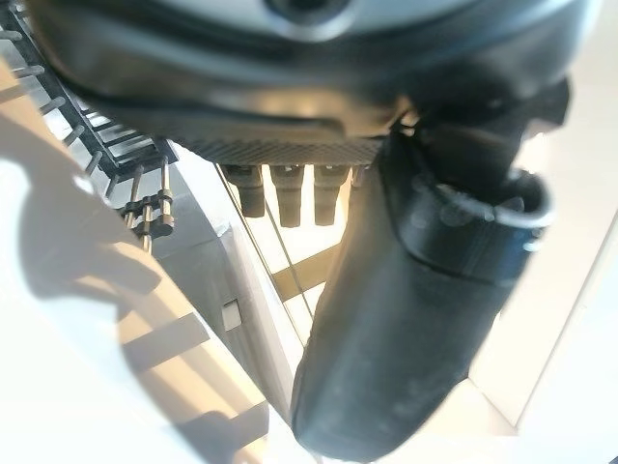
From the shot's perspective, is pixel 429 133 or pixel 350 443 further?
pixel 350 443

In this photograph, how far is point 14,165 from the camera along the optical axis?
0.283ft

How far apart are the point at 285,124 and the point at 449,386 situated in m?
0.064

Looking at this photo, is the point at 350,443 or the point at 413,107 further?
the point at 350,443

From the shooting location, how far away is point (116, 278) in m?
0.074

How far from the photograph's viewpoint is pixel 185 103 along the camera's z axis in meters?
0.050

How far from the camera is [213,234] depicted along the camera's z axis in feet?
1.680

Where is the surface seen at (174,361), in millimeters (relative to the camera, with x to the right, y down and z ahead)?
(-37, 28, 73)

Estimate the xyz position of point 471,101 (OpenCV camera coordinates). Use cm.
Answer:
(2.5, -2.5, 5.0)

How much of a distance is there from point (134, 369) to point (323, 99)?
2.71 inches

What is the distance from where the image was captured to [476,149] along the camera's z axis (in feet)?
0.167

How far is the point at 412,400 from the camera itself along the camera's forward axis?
0.066 m

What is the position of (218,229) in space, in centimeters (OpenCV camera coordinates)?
(-18.3, -3.0, 51.4)

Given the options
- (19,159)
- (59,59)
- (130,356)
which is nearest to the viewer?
(59,59)

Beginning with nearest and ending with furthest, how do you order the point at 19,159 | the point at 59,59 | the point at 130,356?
1. the point at 59,59
2. the point at 130,356
3. the point at 19,159

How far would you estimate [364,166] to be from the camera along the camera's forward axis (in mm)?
99

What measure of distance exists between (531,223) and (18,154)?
135mm

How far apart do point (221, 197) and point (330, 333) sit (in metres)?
0.485

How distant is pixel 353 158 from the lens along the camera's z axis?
8.4 centimetres

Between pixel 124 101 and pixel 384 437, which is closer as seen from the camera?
pixel 124 101

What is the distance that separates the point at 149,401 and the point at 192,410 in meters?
0.011

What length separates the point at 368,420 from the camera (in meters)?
0.071

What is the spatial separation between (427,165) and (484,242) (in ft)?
0.052
